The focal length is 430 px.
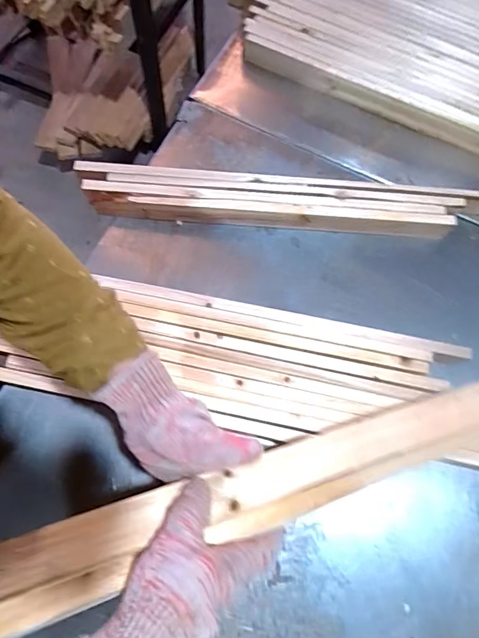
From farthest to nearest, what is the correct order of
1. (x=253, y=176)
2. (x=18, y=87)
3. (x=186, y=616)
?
1. (x=18, y=87)
2. (x=253, y=176)
3. (x=186, y=616)

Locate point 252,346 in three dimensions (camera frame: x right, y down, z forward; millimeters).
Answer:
(16, 33, 518)

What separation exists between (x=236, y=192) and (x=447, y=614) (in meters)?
0.56

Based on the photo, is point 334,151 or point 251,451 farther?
point 334,151

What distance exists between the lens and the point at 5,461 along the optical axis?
0.51 m

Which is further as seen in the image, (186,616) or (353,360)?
(353,360)

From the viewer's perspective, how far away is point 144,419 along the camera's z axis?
338 millimetres

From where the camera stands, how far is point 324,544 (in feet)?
1.59

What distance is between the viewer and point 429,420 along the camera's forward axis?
1.320ft

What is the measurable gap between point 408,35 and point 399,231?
38.1 centimetres

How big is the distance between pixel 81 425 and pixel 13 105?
155.1cm

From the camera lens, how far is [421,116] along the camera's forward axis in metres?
0.67

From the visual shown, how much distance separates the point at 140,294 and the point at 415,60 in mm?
596

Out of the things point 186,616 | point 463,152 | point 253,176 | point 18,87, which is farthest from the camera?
point 18,87

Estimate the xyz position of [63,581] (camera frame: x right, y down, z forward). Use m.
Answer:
(-0.132, 0.197, 0.319)

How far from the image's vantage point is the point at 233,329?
0.52 m

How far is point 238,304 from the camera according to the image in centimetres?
53.4

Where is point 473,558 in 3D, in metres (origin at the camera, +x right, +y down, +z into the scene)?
(0.270, 0.277, 0.492)

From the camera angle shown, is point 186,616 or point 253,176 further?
point 253,176

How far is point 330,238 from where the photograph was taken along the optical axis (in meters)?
0.60

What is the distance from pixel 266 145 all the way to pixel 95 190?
0.27 meters

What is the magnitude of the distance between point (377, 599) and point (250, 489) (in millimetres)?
246

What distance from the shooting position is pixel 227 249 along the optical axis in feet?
1.96
